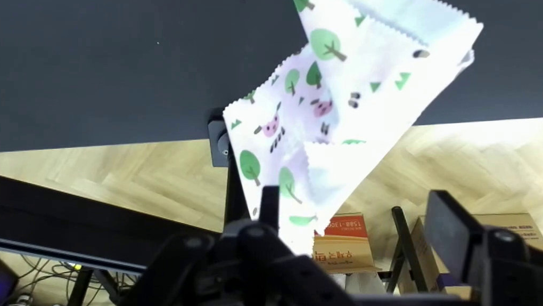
From where the picture was taken, point column 56, row 290 is about 2235 mm away.
The direct distance between point column 95, row 183 and point column 483, row 303 works out to 1778 mm.
The photo places point column 264, row 71 at a depth of 414 mm.
Point column 483, row 303 appears at a camera distance of 84 mm.
The estimated depth of point column 4, row 46 from the camera is 389 mm.
Measured from the camera, the farther of point column 184, row 202 and point column 52, row 36 is point column 184, row 202.
Point column 184, row 202 and point column 4, row 46 are 1428 mm apart.
Point column 95, row 183 lies at roughly 1674 mm from the camera.
